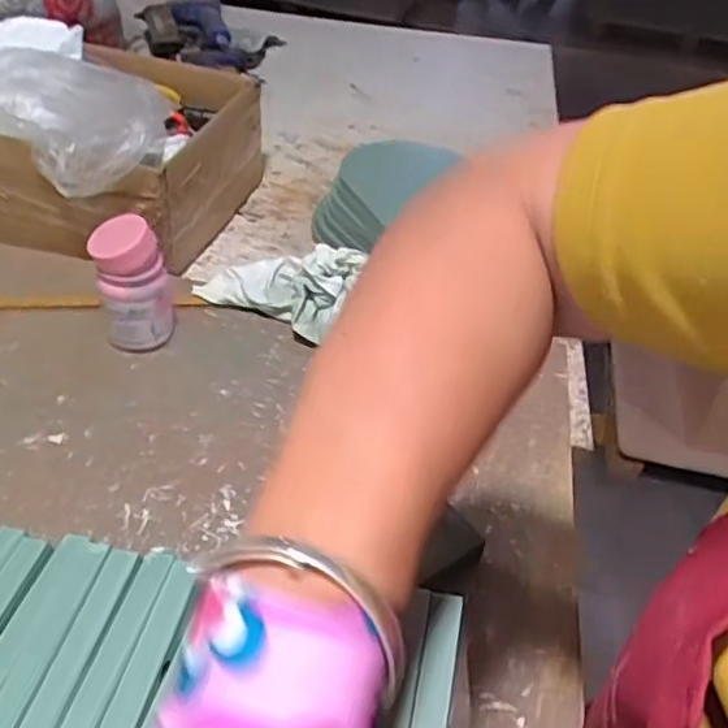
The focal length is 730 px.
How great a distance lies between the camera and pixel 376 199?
0.717 metres

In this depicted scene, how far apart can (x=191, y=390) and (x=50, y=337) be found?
0.449 ft

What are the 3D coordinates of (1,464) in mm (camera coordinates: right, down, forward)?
(-264, 74, 532)

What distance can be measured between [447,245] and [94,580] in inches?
7.12

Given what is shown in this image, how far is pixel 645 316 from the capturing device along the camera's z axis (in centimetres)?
23.7

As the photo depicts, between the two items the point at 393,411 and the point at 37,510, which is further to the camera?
the point at 37,510

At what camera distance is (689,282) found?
220 millimetres

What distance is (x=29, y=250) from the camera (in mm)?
727

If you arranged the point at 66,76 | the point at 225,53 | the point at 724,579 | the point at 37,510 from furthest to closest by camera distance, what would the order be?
the point at 225,53 → the point at 66,76 → the point at 37,510 → the point at 724,579

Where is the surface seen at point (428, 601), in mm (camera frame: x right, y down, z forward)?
(25, 92, 281)

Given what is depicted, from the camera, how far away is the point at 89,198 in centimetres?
68.8

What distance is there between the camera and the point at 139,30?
1.274m

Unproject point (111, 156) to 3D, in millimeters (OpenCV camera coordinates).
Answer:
(-231, -189, 665)

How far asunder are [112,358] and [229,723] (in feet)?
1.644

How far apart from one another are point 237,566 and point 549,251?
14.5cm

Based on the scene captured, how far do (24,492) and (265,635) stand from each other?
15.55 inches

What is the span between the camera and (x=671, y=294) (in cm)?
22.4

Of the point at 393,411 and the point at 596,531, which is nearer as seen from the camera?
the point at 393,411

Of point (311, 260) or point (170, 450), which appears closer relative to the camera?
point (170, 450)

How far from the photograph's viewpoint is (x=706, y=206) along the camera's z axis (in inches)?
8.73

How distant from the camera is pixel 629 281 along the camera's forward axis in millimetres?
230

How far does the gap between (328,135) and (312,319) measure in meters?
0.480

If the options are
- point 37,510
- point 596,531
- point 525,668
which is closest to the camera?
point 525,668
